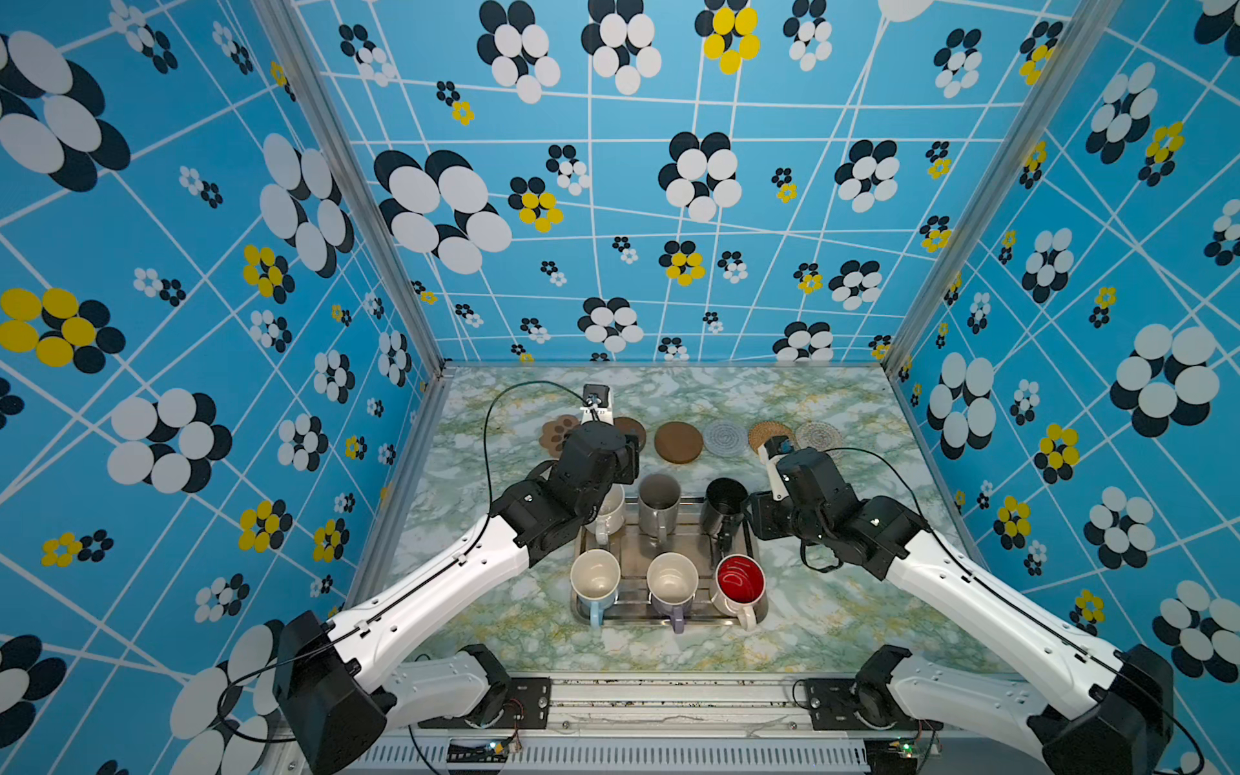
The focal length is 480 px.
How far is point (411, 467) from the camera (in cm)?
106.2
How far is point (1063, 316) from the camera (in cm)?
77.6
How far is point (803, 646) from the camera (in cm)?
80.8
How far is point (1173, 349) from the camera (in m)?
0.615
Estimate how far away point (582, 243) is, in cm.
100.8
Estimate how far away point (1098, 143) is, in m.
0.708
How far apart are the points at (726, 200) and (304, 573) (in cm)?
101.6
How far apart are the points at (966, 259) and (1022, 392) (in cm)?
30.7
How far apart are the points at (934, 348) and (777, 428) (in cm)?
40.4
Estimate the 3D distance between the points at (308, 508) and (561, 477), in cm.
52.8
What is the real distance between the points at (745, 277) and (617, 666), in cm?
83.1
